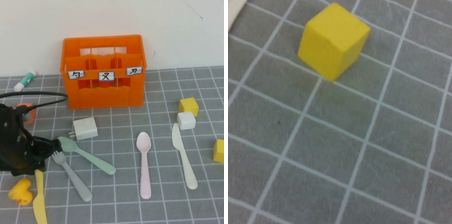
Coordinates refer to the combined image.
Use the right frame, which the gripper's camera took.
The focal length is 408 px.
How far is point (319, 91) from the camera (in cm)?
30.3
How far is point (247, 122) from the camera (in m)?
0.28
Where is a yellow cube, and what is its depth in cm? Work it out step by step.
Pixel: (333, 40)
Opposite edges: (311, 68), (351, 14)
Apparent size = √((351 − 311)² + (68 − 14)²) = 67 px
Physical size ≈ 5.0 cm
Depth = focal length × physical size ÷ apparent size = 408 × 5.0 ÷ 67 = 30.4 cm
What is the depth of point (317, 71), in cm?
31.3
